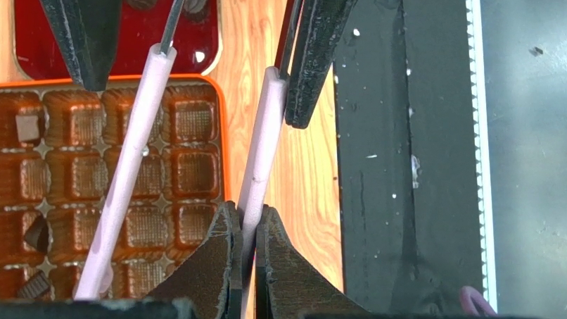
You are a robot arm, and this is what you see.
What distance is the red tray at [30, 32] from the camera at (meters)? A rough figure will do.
Roughly 0.36 meters from the viewpoint.
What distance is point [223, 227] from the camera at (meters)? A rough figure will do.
Roughly 0.12 meters from the viewpoint.
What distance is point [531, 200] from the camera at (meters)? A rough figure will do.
Roughly 0.40 meters from the viewpoint.
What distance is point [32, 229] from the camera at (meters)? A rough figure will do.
Roughly 0.34 meters from the viewpoint.
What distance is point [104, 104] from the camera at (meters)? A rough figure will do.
Roughly 0.34 meters from the viewpoint.
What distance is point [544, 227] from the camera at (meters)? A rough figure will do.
Roughly 0.40 meters from the viewpoint.
